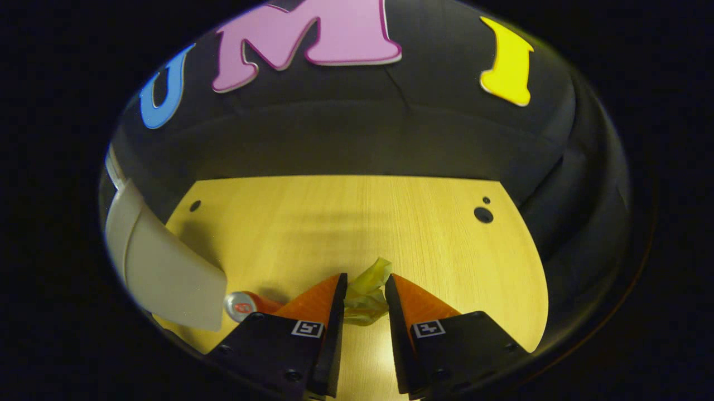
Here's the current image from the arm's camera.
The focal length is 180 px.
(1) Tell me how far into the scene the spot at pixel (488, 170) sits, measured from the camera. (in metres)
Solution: ~0.465m
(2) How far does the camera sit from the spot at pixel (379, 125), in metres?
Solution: ~0.360m
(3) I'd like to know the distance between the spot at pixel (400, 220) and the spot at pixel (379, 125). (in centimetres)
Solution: ~24.9cm
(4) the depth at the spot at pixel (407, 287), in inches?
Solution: ~4.7in
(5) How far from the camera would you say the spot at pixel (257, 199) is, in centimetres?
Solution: ~44.8cm
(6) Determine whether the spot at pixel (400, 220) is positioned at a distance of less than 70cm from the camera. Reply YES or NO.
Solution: YES
